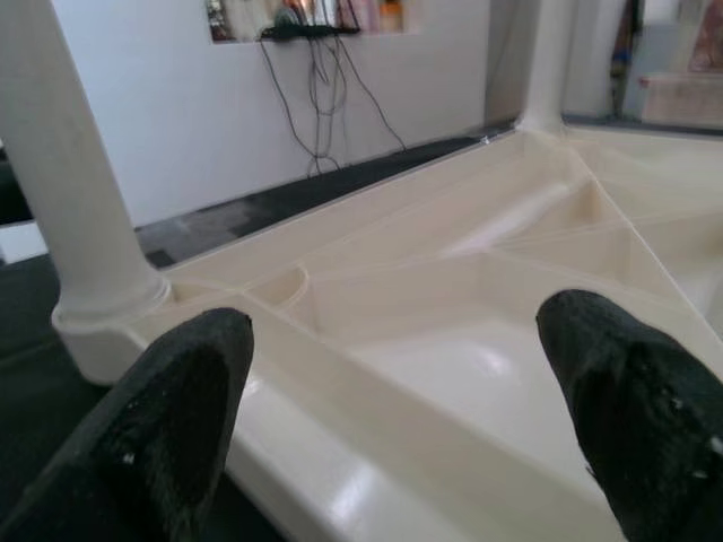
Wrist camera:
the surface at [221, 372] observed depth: 3.3 inches
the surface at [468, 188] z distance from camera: 12.9 inches
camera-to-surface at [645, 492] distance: 2.6 inches
